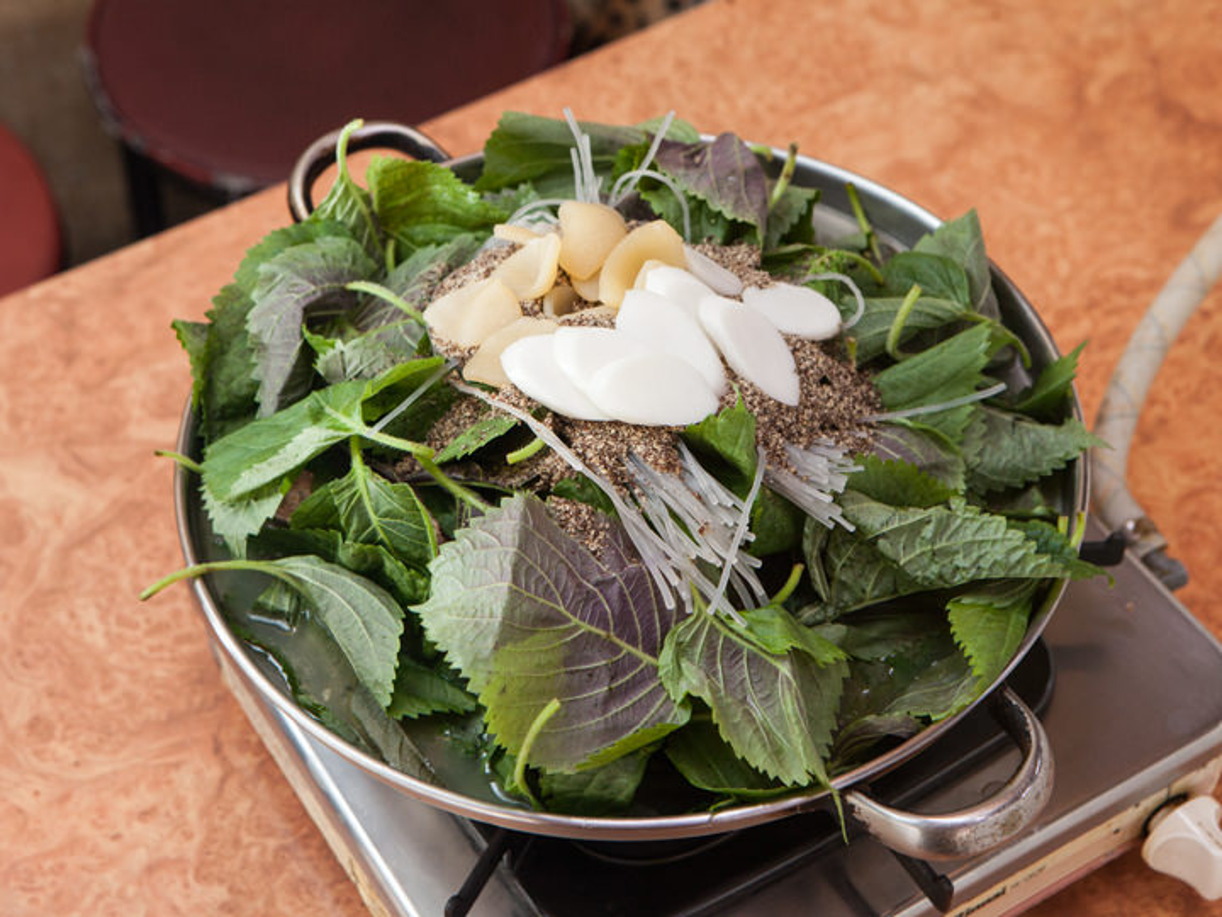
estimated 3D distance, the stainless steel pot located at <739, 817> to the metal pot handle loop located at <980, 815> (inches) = 3.2
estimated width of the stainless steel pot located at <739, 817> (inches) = 12.2
